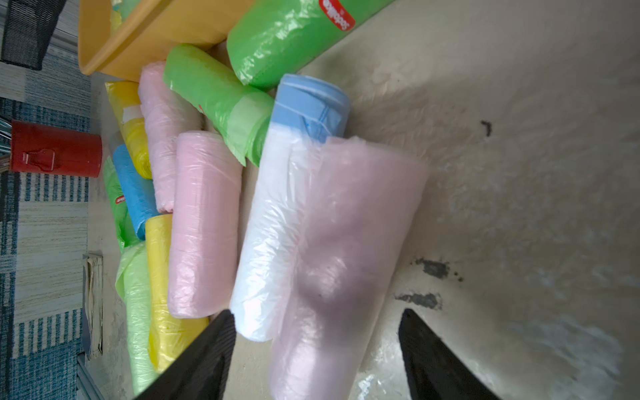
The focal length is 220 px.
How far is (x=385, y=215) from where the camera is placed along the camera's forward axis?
0.09m

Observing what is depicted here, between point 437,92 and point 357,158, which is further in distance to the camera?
point 437,92

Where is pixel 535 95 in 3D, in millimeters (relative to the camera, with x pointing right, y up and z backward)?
(97, 42, -99)

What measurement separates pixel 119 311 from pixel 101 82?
1.536 ft

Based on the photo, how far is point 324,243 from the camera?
0.10m

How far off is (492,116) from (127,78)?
1.233 ft

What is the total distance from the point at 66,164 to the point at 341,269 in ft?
2.05

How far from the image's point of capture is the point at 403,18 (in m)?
0.13

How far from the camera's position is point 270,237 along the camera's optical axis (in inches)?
5.10

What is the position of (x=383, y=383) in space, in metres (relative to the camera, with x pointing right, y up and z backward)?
(0.039, -0.100, -0.130)

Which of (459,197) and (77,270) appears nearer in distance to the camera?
(459,197)

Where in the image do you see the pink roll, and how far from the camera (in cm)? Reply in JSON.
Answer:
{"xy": [345, 241], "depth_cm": 9.6}

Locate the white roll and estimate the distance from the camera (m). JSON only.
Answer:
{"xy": [269, 225], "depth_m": 0.129}

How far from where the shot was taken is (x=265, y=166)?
12.8cm

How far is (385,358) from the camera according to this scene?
131 mm

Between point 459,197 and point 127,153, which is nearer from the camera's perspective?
point 459,197

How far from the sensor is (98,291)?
0.46 meters

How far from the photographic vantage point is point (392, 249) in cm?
10.0

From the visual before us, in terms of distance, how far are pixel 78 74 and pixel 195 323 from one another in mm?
756
